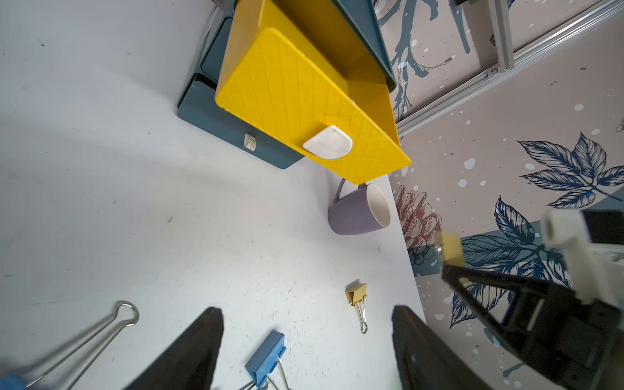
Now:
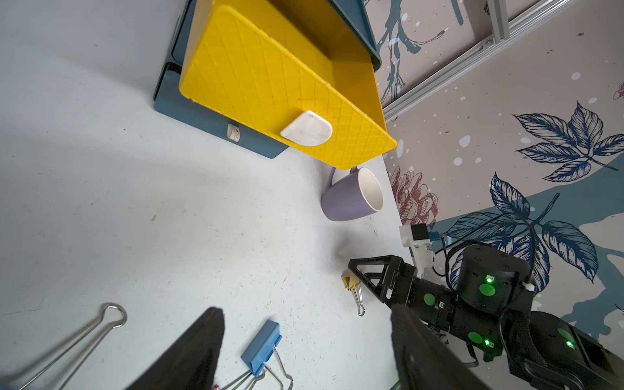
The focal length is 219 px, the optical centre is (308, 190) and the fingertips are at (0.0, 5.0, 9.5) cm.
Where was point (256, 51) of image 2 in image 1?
[292, 69]
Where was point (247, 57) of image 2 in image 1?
[283, 73]
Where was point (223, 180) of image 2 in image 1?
[237, 187]
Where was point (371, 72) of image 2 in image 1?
[386, 93]
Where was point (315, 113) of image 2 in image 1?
[338, 128]
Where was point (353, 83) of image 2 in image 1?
[368, 102]
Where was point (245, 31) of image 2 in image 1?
[285, 51]
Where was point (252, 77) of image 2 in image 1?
[284, 92]
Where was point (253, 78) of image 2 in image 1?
[285, 93]
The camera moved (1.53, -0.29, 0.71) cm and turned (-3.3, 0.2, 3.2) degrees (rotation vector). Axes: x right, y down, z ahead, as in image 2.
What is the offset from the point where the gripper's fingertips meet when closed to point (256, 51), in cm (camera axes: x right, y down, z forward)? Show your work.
Match in image 1: (292, 69)
Lens distortion: small
Corrected for the turn = (292, 69) rotated by (3.3, -0.2, -3.2) degrees = (283, 53)
Shift in x = 283 - 256 = 27 px
Pixels from centre = 283 - 308 = -25 px
Depth = (focal length · move right - pixels from centre · move ahead) / shift = (219 · 1.53 - (-25) · 0.71) / 27 = (335.07 - (-17.75)) / 27 = 352.82 / 27 = 13.1 cm
Right of the camera ≈ -3.1 cm
Down from the camera ≈ -7.8 cm
Offset = (right, down, depth) - fingertips = (-3.1, -7.8, 13.1) - (0.0, 5.0, 9.5) = (-3.1, -12.8, 3.6) cm
Between the fingers? no
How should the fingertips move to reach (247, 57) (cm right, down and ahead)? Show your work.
Match in image 1: (283, 73)
Lens distortion: small
Corrected for the turn = (283, 73) rotated by (3.3, -0.2, -3.2) degrees = (274, 58)
Shift in x = 274 - 247 = 27 px
Pixels from centre = 274 - 308 = -34 px
Depth = (focal length · move right - pixels from centre · move ahead) / shift = (219 · 1.53 - (-34) · 0.71) / 27 = (335.07 - (-24.14)) / 27 = 359.21 / 27 = 13.3 cm
Right of the camera ≈ -3.7 cm
Down from the camera ≈ -7.6 cm
Offset = (right, down, depth) - fingertips = (-3.7, -7.6, 13.3) - (0.0, 5.0, 9.5) = (-3.7, -12.6, 3.8) cm
Between the fingers? no
